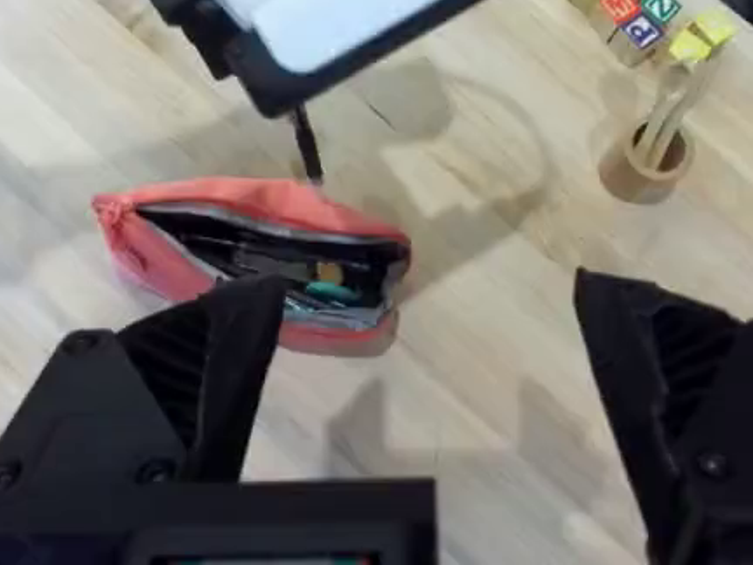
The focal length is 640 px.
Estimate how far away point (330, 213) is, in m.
0.450
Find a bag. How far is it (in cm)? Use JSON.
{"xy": [199, 232], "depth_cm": 45.2}
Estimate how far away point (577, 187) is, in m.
0.552
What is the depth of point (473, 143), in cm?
55.2
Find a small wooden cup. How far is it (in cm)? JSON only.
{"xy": [640, 183], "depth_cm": 51.4}
